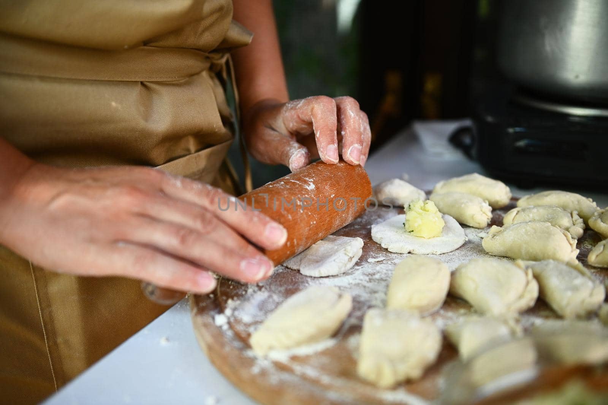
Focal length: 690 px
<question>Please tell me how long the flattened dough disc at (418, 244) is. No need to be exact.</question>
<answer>Probably 73 mm.</answer>
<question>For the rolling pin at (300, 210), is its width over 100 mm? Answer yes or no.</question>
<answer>no</answer>
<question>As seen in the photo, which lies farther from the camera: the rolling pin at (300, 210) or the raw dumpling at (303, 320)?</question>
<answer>Looks like the rolling pin.</answer>
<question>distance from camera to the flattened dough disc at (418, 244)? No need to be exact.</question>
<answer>The depth is 528 mm.</answer>
